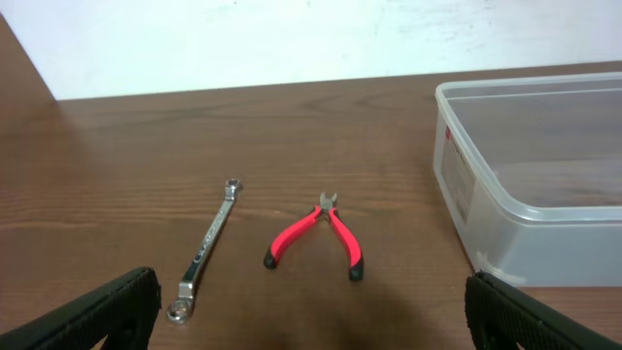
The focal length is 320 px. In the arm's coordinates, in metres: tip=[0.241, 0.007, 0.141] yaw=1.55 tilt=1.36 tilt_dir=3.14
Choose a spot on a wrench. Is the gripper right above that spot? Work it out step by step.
Wrench: pixel (206, 248)
Spot straight below the gripper: below the picture
Error right in the picture ≈ -0.113 m
Error up in the picture ≈ 0.138 m
Picture right, in the arm's axes = (cos(yaw), sin(yaw)) = (cos(1.55), sin(1.55)) = (0.021, 1.000)
Picture up, in the arm's axes = (-sin(yaw), cos(yaw)) = (-1.000, 0.021)
Move = error right × picture right + error up × picture up = -0.113 × (0.021, 1.000) + 0.138 × (-1.000, 0.021) = (-0.140, -0.110) m
New position = tip + move = (0.241, 0.007) + (-0.140, -0.110) = (0.101, -0.103) m
Distance to move = √((-0.140)² + (-0.110)²) = 0.178 m
Lined up (within 0.02 m)? 0.178 ≥ 0.02, so no
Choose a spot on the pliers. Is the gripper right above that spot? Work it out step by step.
Pliers: pixel (328, 204)
Spot straight below the gripper: below the picture
Error right in the picture ≈ 0.004 m
Error up in the picture ≈ 0.189 m
Picture right, in the arm's axes = (cos(yaw), sin(yaw)) = (cos(1.55), sin(1.55)) = (0.021, 1.000)
Picture up, in the arm's axes = (-sin(yaw), cos(yaw)) = (-1.000, 0.021)
Move = error right × picture right + error up × picture up = 0.004 × (0.021, 1.000) + 0.189 × (-1.000, 0.021) = (-0.189, 0.008) m
New position = tip + move = (0.241, 0.007) + (-0.189, 0.008) = (0.052, 0.015) m
Distance to move = √((-0.189)² + 0.008²) = 0.189 m
Lined up (within 0.02 m)? 0.189 ≥ 0.02, so no
